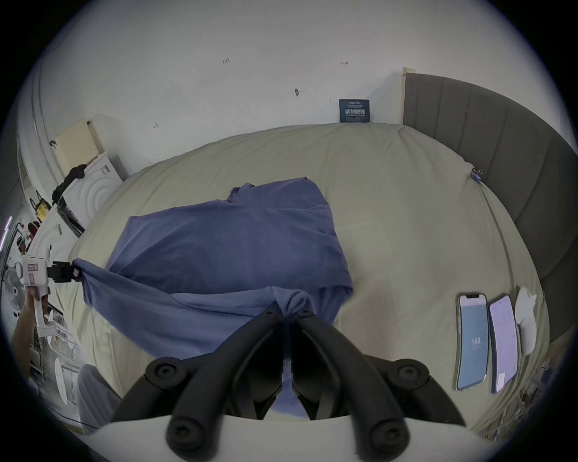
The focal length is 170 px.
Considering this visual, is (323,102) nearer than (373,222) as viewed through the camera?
No

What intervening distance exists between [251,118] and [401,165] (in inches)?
33.81

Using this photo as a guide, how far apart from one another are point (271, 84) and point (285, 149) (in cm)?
51.2

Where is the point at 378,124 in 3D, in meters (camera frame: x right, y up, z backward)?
(0.485, 0.581, -0.730)

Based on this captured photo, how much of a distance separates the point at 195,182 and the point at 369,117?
36.91 inches

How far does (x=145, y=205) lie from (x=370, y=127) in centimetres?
106.9

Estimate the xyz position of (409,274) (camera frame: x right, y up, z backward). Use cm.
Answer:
(18.2, -6.6, -21.3)

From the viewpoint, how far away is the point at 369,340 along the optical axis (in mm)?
172

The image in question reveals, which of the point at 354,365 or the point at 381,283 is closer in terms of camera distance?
the point at 354,365

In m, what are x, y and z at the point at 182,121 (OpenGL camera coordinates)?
(-0.735, 0.757, -0.868)

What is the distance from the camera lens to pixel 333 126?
0.742 meters

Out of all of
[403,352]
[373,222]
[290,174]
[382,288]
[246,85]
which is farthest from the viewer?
[246,85]

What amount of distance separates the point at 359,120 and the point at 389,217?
80.8 centimetres

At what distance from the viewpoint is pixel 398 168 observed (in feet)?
1.267

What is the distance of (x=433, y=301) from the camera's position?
176 mm

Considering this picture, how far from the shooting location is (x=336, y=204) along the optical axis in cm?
33.6

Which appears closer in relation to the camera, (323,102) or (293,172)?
(293,172)

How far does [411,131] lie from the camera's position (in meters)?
0.596

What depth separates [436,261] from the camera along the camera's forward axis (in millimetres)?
211

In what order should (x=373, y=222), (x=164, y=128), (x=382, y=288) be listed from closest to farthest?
1. (x=382, y=288)
2. (x=373, y=222)
3. (x=164, y=128)

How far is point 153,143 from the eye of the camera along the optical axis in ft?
3.237

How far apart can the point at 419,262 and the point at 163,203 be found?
715mm

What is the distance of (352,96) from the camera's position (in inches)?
27.23
